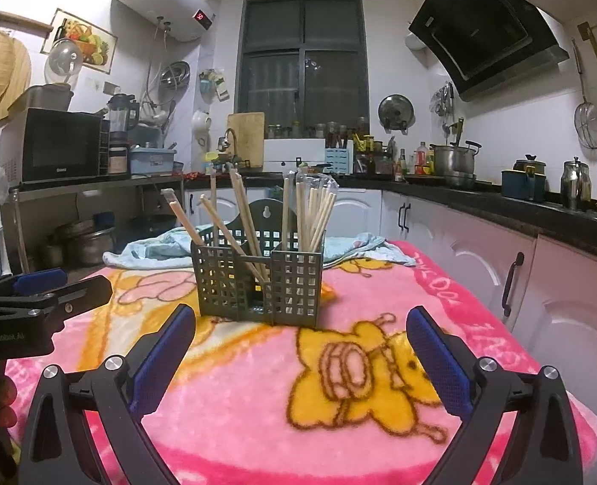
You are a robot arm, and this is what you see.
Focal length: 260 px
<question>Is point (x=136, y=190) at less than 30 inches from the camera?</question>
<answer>no</answer>
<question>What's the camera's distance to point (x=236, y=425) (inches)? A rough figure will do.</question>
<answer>7 inches</answer>
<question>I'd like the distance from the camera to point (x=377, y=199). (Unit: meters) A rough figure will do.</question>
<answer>1.49 meters</answer>
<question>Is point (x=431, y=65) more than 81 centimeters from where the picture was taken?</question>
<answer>yes</answer>
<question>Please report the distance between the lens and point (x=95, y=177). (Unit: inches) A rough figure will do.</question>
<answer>32 inches</answer>
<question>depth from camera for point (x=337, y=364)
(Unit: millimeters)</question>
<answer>261 millimeters</answer>
